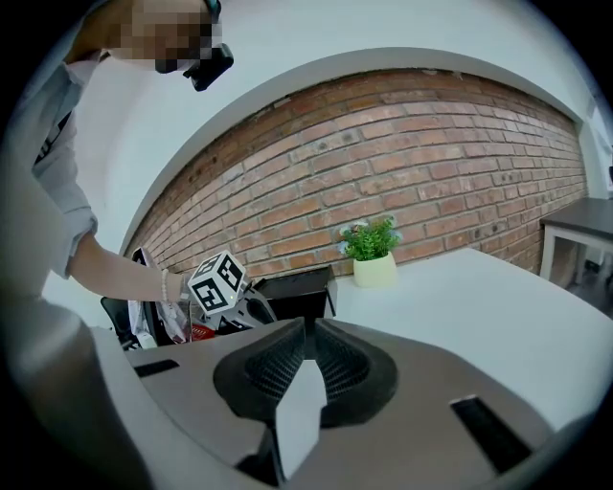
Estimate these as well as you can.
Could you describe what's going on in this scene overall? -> A wide-angle view looks across a white tabletop toward a brick wall set in a white arch, with black gripper jaws in the foreground. On the left, a person in a light-coloured top reaches toward a device topped by a white cube with black square patterns. A leafy plant in a pale pot and a black box stand on the table, and a dark-topped table is visible at the far right.
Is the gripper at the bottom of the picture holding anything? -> It doesn't clearly hold any object, though a pale pointed piece that may be part of the gripper shows between its black jaws.
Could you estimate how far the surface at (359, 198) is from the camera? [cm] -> about 45.0 centimetres
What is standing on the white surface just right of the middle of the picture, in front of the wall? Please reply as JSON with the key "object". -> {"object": "potted plant"}
